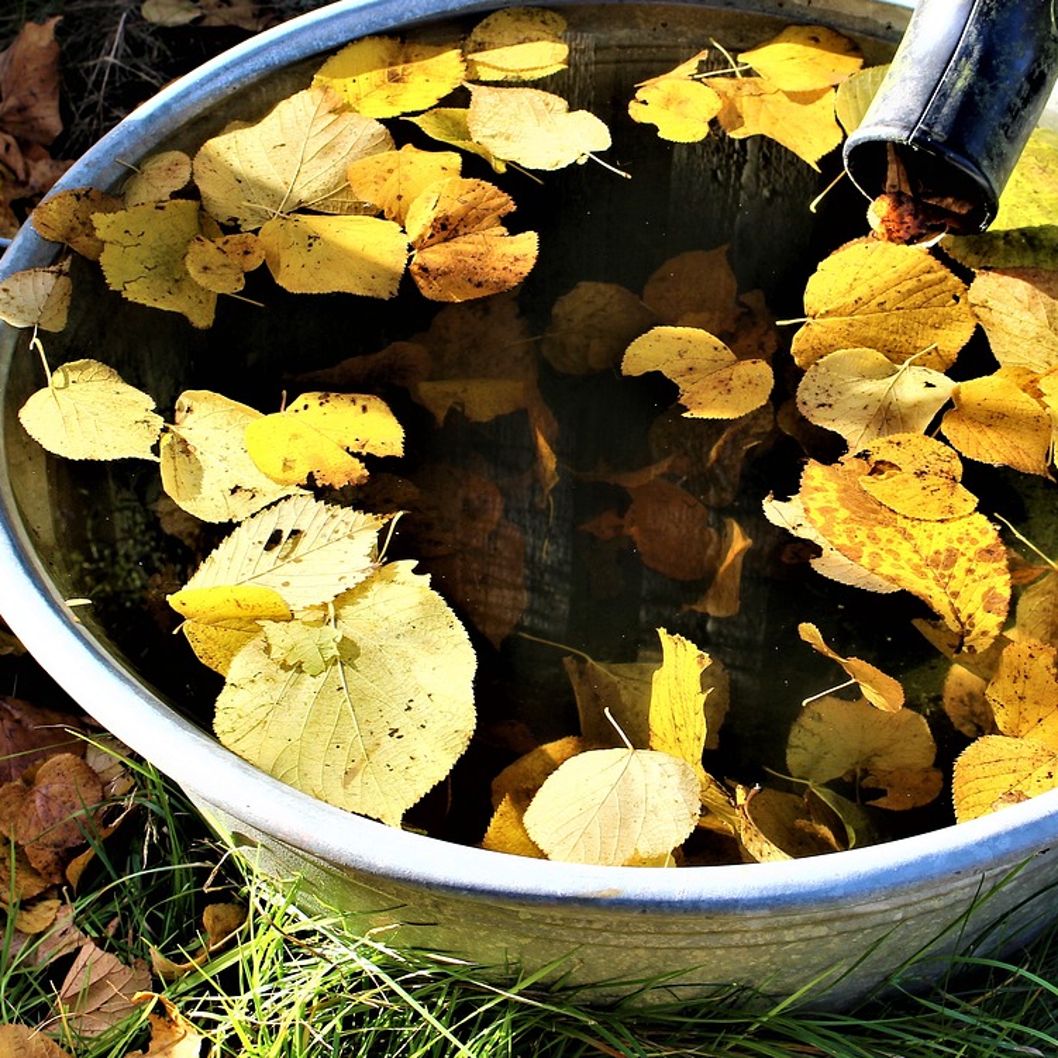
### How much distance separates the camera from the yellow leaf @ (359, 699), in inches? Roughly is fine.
About 35 inches

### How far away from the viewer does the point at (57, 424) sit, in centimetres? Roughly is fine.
About 96 centimetres

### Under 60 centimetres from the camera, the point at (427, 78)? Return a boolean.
False

